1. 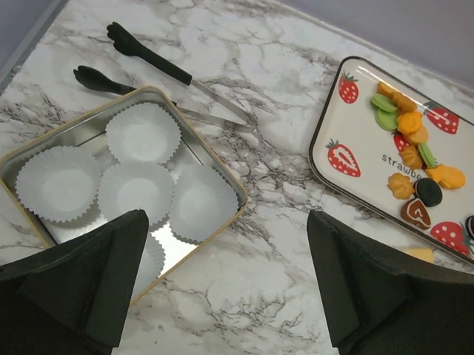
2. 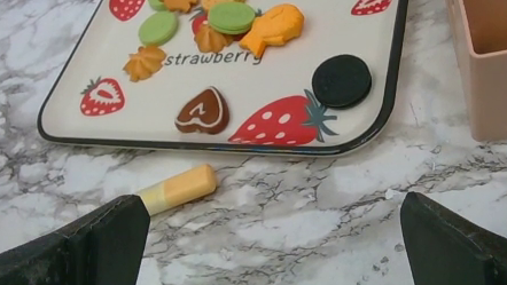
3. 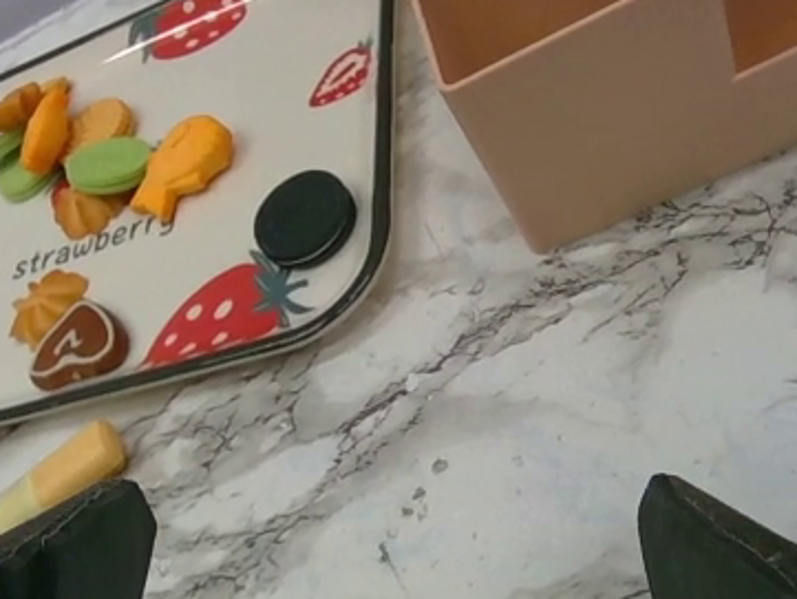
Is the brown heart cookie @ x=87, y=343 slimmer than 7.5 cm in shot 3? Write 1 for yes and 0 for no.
1
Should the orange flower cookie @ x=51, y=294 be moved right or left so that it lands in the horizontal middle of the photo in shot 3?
Right.
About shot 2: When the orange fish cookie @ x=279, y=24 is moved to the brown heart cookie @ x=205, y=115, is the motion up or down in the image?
Down.
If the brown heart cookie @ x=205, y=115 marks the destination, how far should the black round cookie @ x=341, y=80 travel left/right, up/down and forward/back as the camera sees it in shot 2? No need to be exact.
Left 11 cm; down 2 cm; forward 3 cm.
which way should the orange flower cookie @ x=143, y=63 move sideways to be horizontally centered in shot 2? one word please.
Right.
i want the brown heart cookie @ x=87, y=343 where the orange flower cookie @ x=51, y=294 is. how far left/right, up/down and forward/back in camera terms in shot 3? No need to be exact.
Left 3 cm; up 3 cm; forward 3 cm.
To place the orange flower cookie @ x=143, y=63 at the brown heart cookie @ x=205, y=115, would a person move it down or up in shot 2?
Down.
